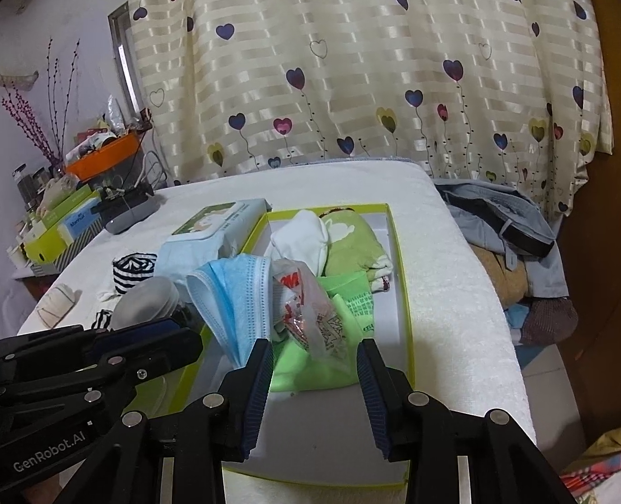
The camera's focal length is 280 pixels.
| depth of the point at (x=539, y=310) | 18.5 inches. |
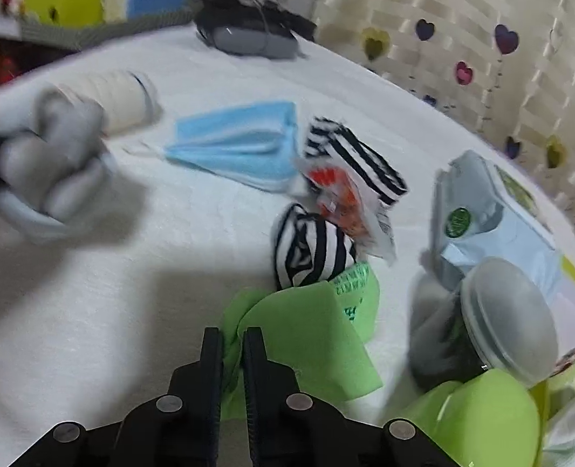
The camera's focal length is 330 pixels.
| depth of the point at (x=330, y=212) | 6.7 inches. |
